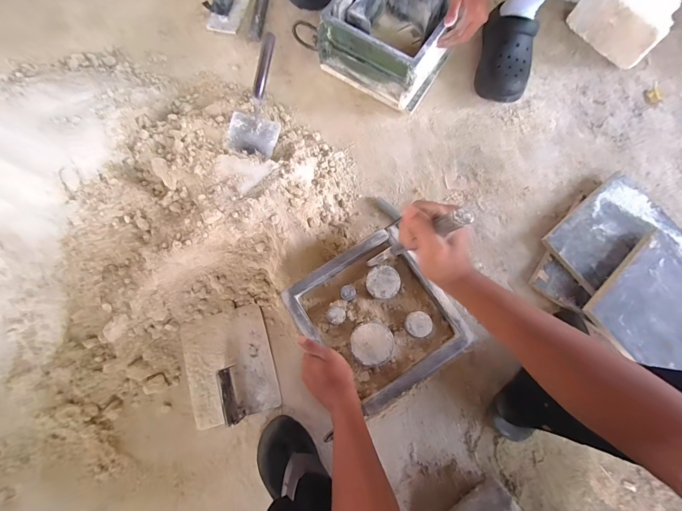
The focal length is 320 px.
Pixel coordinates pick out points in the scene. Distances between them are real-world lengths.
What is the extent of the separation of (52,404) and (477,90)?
1059 millimetres

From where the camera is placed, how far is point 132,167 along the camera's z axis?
675mm

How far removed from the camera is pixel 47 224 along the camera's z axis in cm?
58.1

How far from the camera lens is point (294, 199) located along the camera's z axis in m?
0.616

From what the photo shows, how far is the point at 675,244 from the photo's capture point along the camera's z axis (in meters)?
0.646

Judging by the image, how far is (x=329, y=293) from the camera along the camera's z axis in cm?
57.6

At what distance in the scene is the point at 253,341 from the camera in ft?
2.078

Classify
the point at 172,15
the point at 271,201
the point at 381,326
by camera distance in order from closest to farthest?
1. the point at 381,326
2. the point at 271,201
3. the point at 172,15

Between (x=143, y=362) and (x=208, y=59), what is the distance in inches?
28.55

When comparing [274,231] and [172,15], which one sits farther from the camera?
[172,15]

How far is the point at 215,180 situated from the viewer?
2.095 ft

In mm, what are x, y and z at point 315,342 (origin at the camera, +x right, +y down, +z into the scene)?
(-41, 142, 513)

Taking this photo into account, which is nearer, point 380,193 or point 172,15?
point 380,193

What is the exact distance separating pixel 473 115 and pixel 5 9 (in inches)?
48.82

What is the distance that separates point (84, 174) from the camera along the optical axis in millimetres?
630

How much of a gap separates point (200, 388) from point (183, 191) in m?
0.391

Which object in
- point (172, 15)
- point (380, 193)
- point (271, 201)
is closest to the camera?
point (271, 201)

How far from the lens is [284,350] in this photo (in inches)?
24.94

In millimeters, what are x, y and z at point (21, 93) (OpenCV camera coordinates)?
(-593, -301, 587)

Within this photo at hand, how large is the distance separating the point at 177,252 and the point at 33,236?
262 millimetres

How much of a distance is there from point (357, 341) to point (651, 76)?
93.3 cm

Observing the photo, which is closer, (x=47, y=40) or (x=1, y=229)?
(x=1, y=229)

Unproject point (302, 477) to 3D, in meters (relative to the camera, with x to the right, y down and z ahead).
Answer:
(-0.065, 0.373, 0.532)
